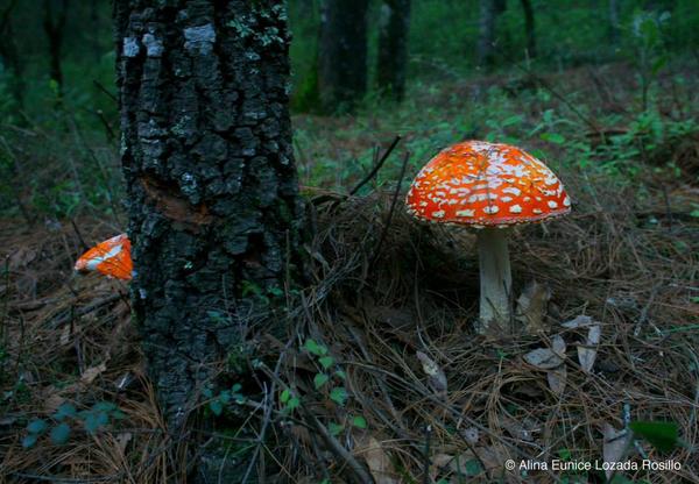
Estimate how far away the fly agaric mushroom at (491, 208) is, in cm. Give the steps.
Opposite edges: (417, 173), (509, 327)
True size ≈ 16.7 cm
Size in pixels = √((509 - 417)² + (327 - 173)²) = 179 px
Focal length ≈ 550 px
Distance = focal length × true size / size in pixels = 550 × 16.7 / 179 = 51.3 cm
